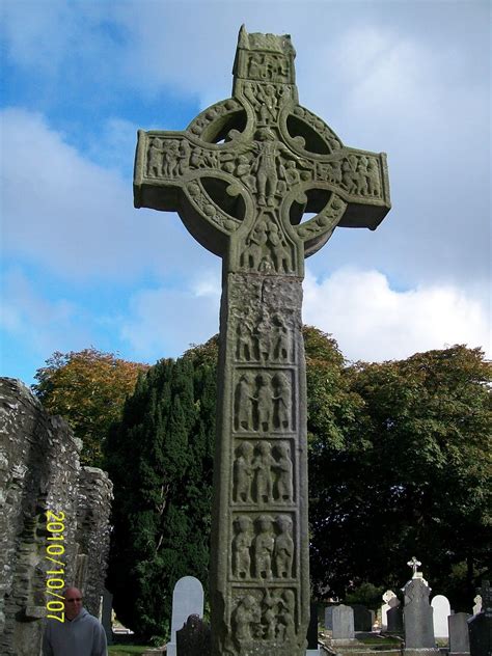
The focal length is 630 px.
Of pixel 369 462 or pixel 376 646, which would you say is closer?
pixel 376 646

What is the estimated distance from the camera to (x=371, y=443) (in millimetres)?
22391

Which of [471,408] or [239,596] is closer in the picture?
[239,596]

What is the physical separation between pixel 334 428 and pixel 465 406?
497 cm

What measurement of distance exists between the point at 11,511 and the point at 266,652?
423cm

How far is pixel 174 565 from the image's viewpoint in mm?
16578

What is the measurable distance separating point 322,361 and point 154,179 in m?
19.3

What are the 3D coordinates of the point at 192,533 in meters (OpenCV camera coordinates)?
(-1.47, 5.64, 17.23)

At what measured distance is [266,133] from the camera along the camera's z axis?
5098 mm

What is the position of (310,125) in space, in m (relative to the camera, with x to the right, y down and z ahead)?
(0.55, -1.71, 5.27)

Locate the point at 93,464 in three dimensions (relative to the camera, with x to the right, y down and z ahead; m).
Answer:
(-6.13, 5.50, 25.25)

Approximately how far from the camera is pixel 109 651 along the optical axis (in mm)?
15109

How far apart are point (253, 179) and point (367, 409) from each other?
1981 cm

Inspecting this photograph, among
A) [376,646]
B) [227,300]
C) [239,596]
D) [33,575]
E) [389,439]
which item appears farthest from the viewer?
[389,439]

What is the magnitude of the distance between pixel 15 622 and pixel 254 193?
5.67 m

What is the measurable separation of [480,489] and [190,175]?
1913cm

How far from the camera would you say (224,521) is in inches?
155

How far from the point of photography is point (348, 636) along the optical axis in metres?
19.2

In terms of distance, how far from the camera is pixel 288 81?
536cm

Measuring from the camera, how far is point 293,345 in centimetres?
445

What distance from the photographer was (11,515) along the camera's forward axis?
22.9 feet

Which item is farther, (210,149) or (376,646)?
(376,646)

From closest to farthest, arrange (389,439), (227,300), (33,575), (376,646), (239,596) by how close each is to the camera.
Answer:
(239,596) < (227,300) < (33,575) < (376,646) < (389,439)
